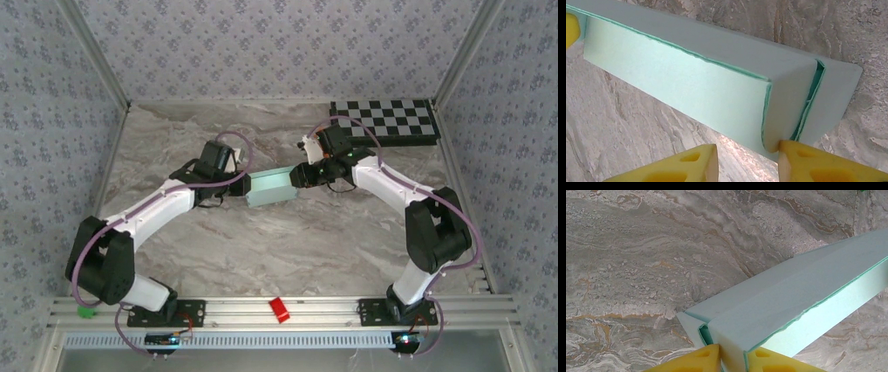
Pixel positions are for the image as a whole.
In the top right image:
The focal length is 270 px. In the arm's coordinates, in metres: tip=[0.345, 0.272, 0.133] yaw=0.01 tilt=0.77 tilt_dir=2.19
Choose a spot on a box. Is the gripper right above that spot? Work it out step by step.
Box: pixel (697, 74)
Where the gripper would land: (750, 153)
Offset right in the image ≈ -0.022 m
Offset up in the image ≈ 0.029 m
Image right, in the arm's axes = (cos(yaw), sin(yaw)) = (cos(0.01), sin(0.01)) = (1.000, 0.010)
Image up, in the arm's axes = (-sin(yaw), cos(yaw)) = (-0.010, 1.000)
Move = offset right · image right + offset up · image up = -0.022 · (1.000, 0.010) + 0.029 · (-0.010, 1.000) = (-0.022, 0.029) m
Goal = tip + move = (0.345, 0.272) + (-0.022, 0.029) = (0.323, 0.301) m
Length of the move = √((-0.022)² + 0.029²) = 0.036 m
Lined up (within 0.02 m)? 0.036 ≥ 0.02, so no
